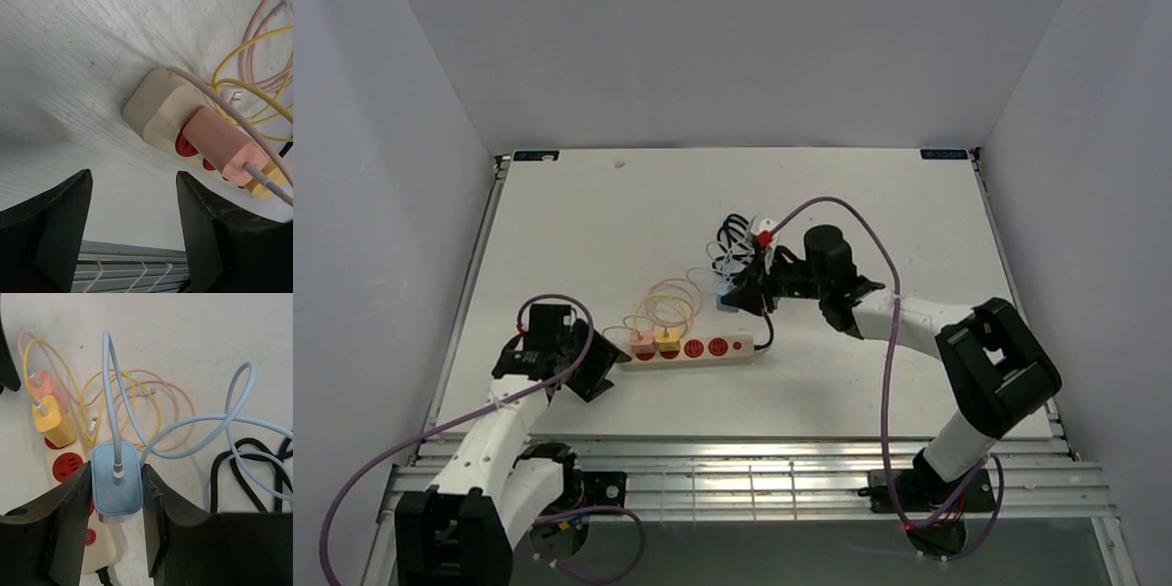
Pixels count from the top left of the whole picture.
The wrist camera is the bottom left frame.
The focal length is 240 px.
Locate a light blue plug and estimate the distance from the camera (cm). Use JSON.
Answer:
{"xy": [116, 483], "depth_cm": 12.7}

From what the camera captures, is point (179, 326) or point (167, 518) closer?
point (167, 518)

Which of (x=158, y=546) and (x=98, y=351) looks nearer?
(x=158, y=546)

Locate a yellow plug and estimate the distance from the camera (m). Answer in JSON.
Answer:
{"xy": [52, 422], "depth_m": 0.238}

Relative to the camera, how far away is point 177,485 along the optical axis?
0.915 feet

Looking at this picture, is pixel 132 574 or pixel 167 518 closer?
pixel 167 518

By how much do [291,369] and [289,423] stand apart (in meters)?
0.085

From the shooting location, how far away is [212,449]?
0.294 metres

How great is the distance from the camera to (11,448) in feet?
1.049

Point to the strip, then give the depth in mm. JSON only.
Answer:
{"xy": [92, 543], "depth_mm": 230}

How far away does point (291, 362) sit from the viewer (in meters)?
0.339

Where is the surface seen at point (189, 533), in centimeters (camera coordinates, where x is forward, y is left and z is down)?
(4.6, -0.8, 1.8)

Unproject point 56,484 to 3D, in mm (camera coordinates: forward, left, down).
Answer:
(263, 103, 51)

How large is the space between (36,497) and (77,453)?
0.080 meters

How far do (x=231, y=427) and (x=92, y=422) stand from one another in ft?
0.587

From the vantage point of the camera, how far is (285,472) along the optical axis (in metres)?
0.269

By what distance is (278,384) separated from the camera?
12.83 inches

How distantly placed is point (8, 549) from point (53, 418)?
0.686 feet

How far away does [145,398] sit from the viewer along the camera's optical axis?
1.102 ft

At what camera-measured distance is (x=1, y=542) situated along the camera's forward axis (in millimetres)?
45
